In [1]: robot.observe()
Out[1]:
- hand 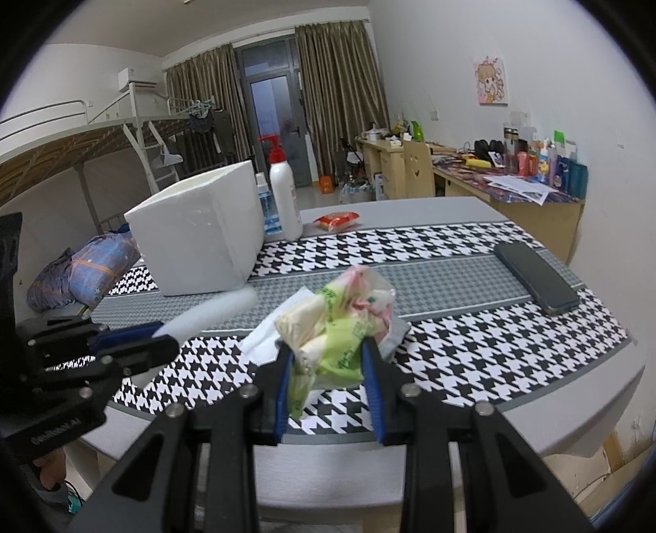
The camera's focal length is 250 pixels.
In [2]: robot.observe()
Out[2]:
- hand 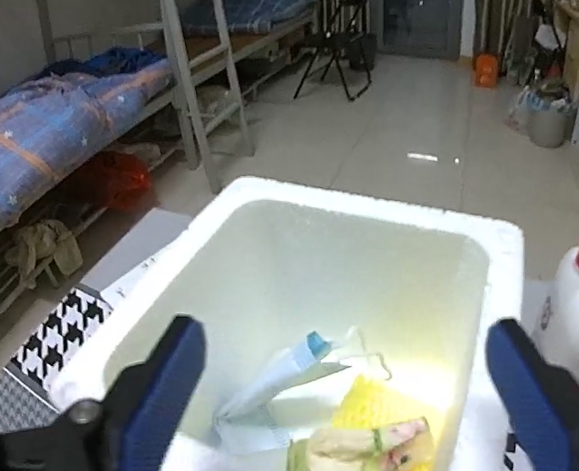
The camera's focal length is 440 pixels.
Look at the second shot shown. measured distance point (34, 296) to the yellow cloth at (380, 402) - 166.4 cm.
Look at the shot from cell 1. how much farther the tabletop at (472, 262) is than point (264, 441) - 26.4 cm.
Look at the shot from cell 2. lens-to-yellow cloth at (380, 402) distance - 24.2 cm.
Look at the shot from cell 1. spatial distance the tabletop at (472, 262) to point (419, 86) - 251.9 cm.
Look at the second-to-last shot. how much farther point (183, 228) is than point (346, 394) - 9.3 cm.
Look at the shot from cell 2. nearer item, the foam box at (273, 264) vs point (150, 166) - The foam box at (273, 264).
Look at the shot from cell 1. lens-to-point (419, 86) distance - 183.7 cm.
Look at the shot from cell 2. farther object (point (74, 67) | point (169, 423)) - Point (74, 67).
